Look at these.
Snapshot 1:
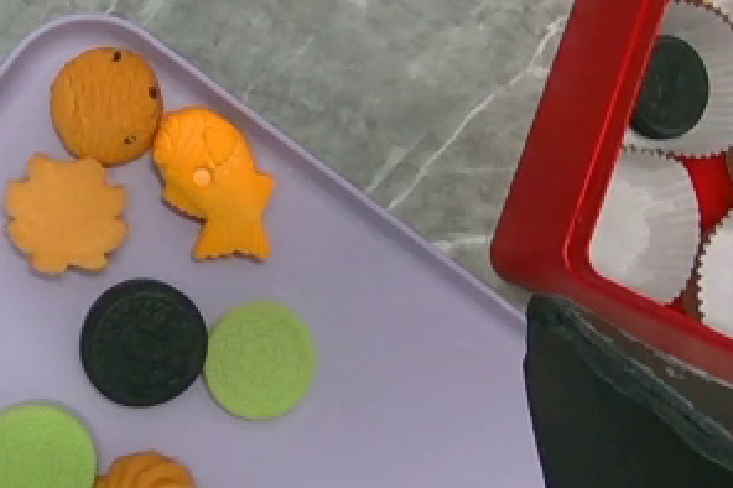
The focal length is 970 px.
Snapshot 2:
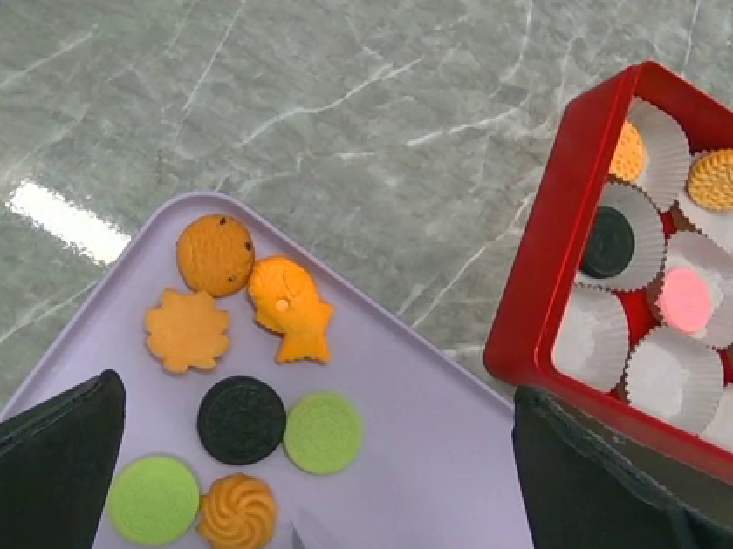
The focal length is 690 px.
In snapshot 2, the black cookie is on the left.
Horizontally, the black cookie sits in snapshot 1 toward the left.
